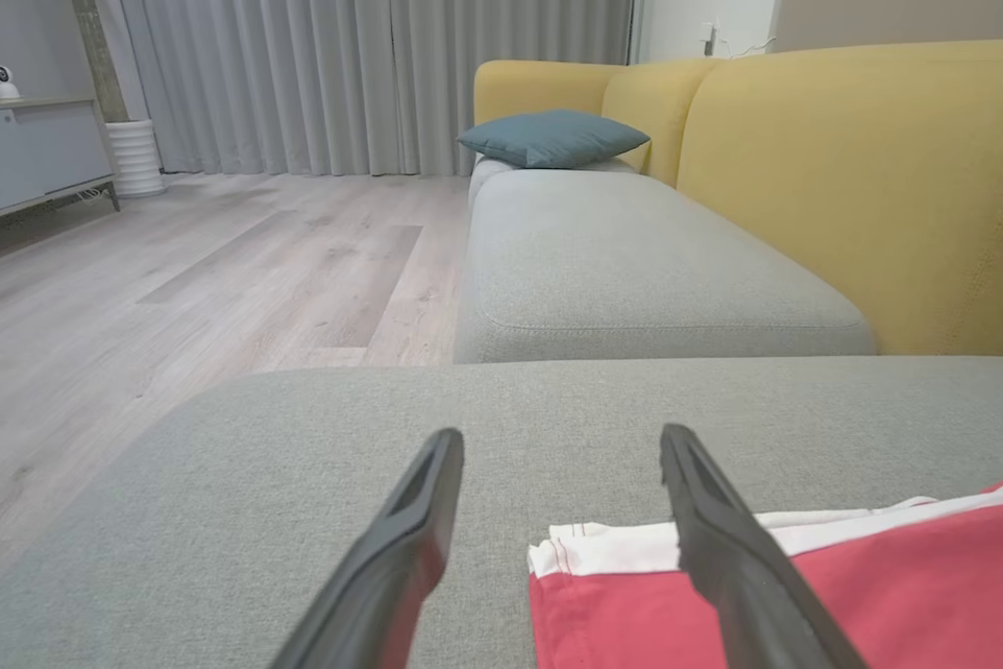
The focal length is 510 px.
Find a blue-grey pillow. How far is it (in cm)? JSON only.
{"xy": [556, 139], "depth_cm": 156.8}
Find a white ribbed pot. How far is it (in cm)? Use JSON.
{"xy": [139, 181], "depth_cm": 256.2}
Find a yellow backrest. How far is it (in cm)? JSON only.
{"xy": [978, 175], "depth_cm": 57.1}
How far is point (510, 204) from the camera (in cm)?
107.8
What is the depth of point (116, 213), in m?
2.311
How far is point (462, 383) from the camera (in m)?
0.419
